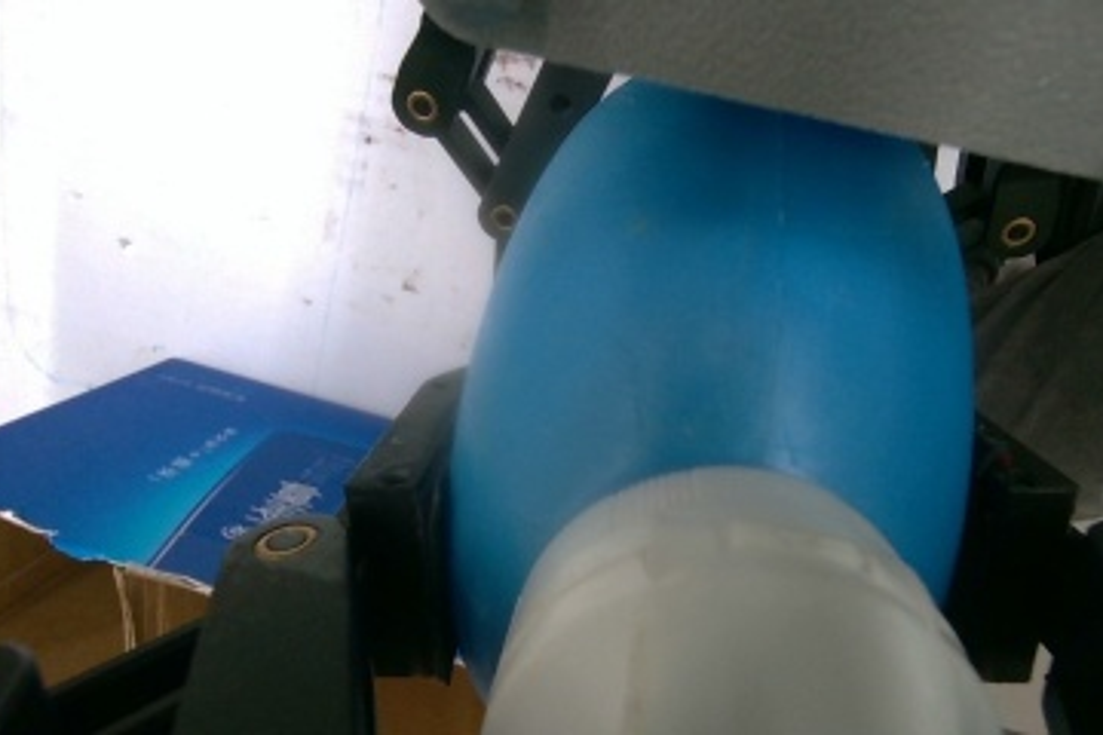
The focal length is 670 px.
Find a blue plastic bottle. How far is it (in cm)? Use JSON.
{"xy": [730, 320], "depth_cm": 6.9}
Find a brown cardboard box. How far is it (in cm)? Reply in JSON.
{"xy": [44, 601], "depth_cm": 31.5}
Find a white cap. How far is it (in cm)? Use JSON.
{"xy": [730, 614], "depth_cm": 5.0}
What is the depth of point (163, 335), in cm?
37.2
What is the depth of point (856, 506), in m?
0.068
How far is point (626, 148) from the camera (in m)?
0.078
